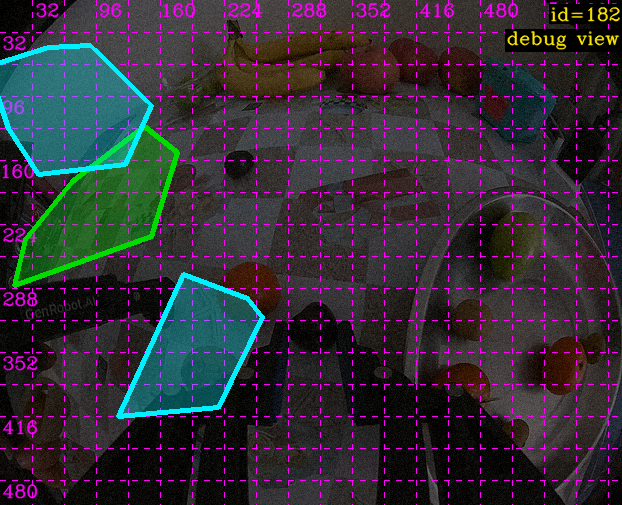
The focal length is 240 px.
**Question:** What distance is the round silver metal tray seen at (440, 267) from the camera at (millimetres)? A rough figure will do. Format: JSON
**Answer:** {"estimate_mm": 108}

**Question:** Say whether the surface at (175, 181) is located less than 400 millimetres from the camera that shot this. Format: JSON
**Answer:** {"estimate": true}

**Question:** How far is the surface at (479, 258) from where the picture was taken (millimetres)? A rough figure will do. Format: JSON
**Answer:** {"estimate_mm": 129}

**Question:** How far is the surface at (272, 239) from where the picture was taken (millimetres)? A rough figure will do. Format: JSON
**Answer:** {"estimate_mm": 165}

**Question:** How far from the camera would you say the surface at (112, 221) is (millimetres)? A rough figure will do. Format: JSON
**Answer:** {"estimate_mm": 217}

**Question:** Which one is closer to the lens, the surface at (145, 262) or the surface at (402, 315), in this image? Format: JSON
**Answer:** {"estimate": "surface at (402, 315)"}

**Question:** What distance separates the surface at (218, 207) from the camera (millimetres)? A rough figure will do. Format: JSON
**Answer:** {"estimate_mm": 186}

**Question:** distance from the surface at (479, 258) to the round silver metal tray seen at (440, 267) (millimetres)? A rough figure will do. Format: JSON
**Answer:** {"estimate_mm": 52}

